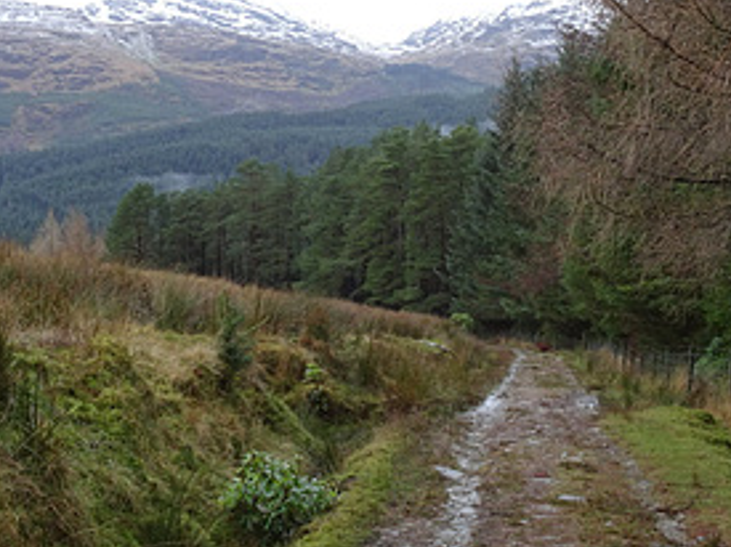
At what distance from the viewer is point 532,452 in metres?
9.18

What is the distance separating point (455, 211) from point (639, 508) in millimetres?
43257

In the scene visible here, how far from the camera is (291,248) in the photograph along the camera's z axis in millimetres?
67454

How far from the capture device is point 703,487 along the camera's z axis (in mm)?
7658

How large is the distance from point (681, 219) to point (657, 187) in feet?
0.95

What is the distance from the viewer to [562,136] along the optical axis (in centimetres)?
697

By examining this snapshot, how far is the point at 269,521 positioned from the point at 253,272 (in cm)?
6253

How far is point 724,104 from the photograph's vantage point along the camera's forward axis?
537 centimetres

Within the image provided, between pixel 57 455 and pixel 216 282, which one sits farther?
pixel 216 282

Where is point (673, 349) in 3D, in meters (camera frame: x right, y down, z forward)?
(6.71, 1.60, 20.38)

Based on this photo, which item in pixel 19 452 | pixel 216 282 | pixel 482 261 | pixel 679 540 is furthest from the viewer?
pixel 482 261

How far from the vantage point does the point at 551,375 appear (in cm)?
2002

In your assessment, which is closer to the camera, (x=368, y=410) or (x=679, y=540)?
(x=679, y=540)

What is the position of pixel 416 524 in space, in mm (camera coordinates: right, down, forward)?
(324, 1637, 6192)

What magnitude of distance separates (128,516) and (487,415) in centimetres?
765

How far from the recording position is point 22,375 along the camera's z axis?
513 centimetres

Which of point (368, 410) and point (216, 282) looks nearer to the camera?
point (368, 410)

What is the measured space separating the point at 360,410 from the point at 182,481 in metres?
4.60

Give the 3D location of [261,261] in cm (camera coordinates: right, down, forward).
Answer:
(-771, -97, 6709)

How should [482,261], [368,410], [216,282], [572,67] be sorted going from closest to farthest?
[572,67]
[368,410]
[216,282]
[482,261]

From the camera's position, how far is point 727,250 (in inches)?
264

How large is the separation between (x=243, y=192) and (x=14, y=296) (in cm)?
6081

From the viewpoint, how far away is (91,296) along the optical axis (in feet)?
29.7
